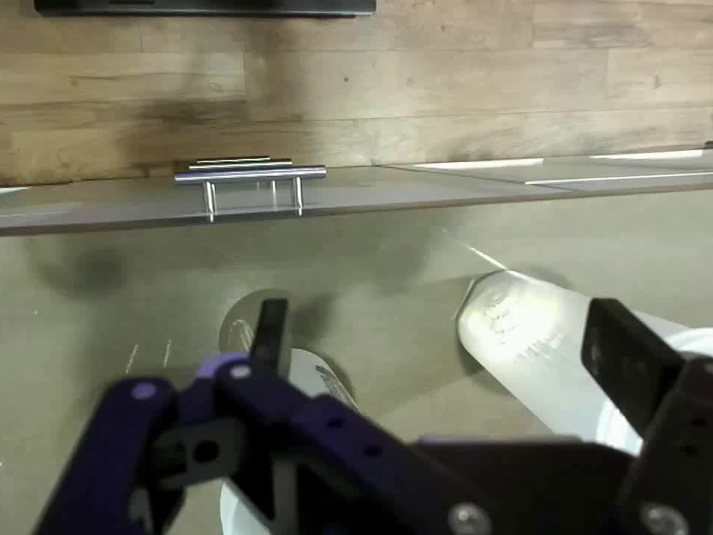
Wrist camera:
**Question:** What's the depth of point (x=431, y=224) in this frame, in m?
**Answer:** 0.381 m.

**Question:** I'd like the distance from the camera to point (x=504, y=76). In m, please.
**Answer:** 1.404 m.

**Question:** Depth comparison between point (x=200, y=426) and point (x=523, y=117): which is farther?
**Answer:** Point (x=523, y=117).

